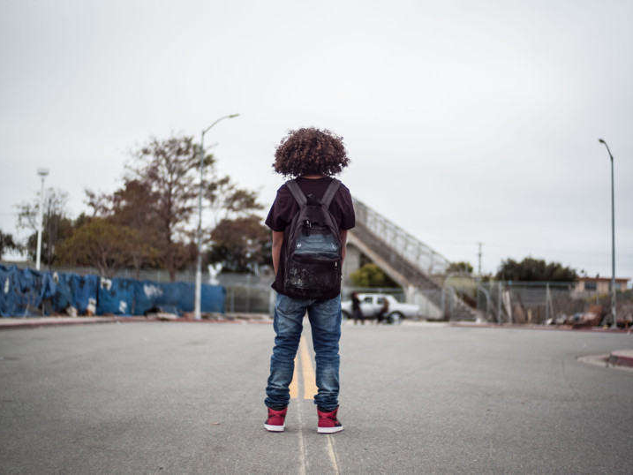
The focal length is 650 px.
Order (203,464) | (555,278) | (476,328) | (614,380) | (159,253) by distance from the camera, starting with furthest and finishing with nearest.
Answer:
(555,278)
(159,253)
(476,328)
(614,380)
(203,464)

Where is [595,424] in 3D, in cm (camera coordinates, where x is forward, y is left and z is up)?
(488, -211, -141)

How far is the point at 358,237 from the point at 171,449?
3938 cm

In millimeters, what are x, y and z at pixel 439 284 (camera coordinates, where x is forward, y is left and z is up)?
(38177, -7254, -2791)

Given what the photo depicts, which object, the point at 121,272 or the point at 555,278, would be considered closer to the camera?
the point at 121,272

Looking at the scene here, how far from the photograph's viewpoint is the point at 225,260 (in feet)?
191

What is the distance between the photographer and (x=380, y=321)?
31813 millimetres

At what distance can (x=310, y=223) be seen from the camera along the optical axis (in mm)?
3952

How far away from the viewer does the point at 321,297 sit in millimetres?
4027

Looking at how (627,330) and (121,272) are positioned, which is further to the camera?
(121,272)

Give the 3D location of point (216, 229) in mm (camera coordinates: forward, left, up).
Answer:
(35746, 5499, 463)

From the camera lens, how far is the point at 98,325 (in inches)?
738

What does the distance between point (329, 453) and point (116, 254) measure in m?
31.0

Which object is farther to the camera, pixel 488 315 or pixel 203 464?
pixel 488 315

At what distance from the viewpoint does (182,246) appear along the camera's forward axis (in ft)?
113

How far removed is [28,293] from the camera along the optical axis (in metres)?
20.3

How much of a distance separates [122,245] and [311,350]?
22401 mm

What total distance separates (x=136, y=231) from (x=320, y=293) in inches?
1165

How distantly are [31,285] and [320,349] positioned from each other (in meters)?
18.5

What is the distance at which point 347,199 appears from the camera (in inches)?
168

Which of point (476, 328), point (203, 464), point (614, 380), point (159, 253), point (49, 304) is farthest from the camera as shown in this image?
point (159, 253)

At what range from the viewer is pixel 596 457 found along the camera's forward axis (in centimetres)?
379

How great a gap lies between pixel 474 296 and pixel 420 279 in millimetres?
3441
